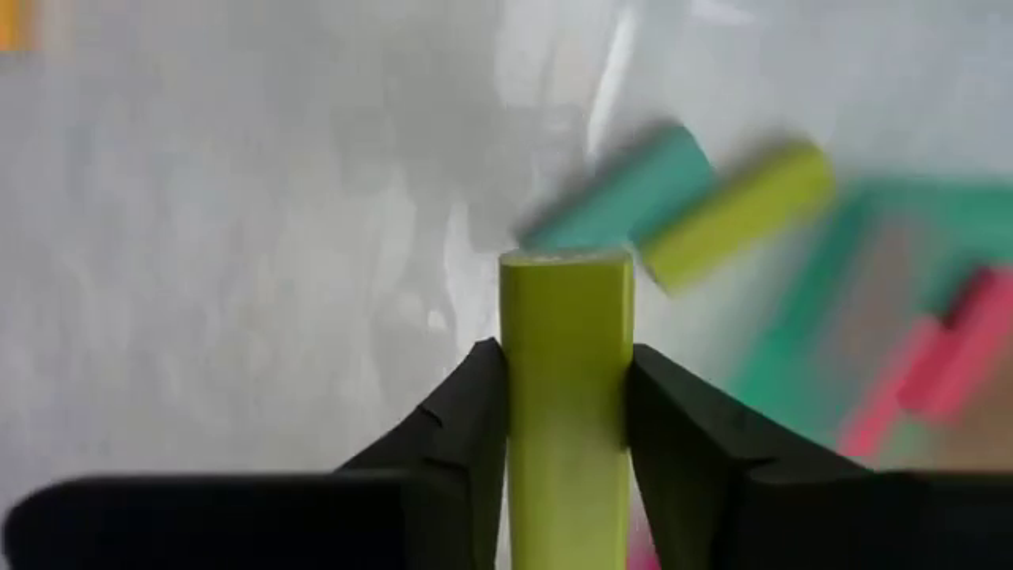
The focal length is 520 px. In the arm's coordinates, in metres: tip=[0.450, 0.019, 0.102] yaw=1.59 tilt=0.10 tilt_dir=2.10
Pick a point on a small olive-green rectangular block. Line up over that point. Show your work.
Small olive-green rectangular block: at (565, 395)
Spot straight below the gripper: (552, 373)
Offset right in the image ≈ 0.000 m
Offset up in the image ≈ 0.003 m
Image right, in the arm's axes = (cos(yaw), sin(yaw)) = (cos(1.59), sin(1.59)) = (-0.019, 1.000)
Image up, in the arm's axes = (-sin(yaw), cos(yaw)) = (-1.000, -0.019)
Move = offset right × image right + offset up × image up = 0.000 × (-0.019, 1.000) + 0.003 × (-1.000, -0.019) = (-0.003, 0.000) m
Target = tip + move = (0.450, 0.019) + (-0.003, 0.000) = (0.447, 0.019) m
Distance to move = √((-0.003)² + 0.000²) = 0.003 m
Lined up before the move (within 0.02 m)? 0.003 < 0.02, so yes
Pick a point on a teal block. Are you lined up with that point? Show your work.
Teal block: at (624, 187)
Spot straight below the gripper: (552, 373)
Offset right in the image ≈ 0.043 m
Offset up in the image ≈ 0.027 m
Image right, in the arm's axes = (cos(yaw), sin(yaw)) = (cos(1.59), sin(1.59)) = (-0.019, 1.000)
Image up, in the arm's axes = (-sin(yaw), cos(yaw)) = (-1.000, -0.019)
Move = offset right × image right + offset up × image up = 0.043 × (-0.019, 1.000) + 0.027 × (-1.000, -0.019) = (-0.028, 0.042) m
Target = tip + move = (0.450, 0.019) + (-0.028, 0.042) = (0.422, 0.061) m
Distance to move = √((-0.028)² + 0.042²) = 0.050 m
Lined up (within 0.02 m)? 0.050 ≥ 0.02, so no
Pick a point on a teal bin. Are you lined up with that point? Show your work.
Teal bin: at (902, 285)
Spot straight below the gripper: (552, 373)
Offset right in the image ≈ 0.181 m
Offset up in the image ≈ -0.019 m (as if seen from straight overhead; perspective puts the point's pixel above the landing spot)
Image right, in the arm's axes = (cos(yaw), sin(yaw)) = (cos(1.59), sin(1.59)) = (-0.019, 1.000)
Image up, in the arm's axes = (-sin(yaw), cos(yaw)) = (-1.000, -0.019)
Move = offset right × image right + offset up × image up = 0.181 × (-0.019, 1.000) + (-0.019) × (-1.000, -0.019) = (0.016, 0.181) m
Target = tip + move = (0.450, 0.019) + (0.016, 0.181) = (0.466, 0.200) m
Distance to move = √(0.016² + 0.181²) = 0.182 m
Lined up (within 0.02 m)? 0.182 ≥ 0.02, so no
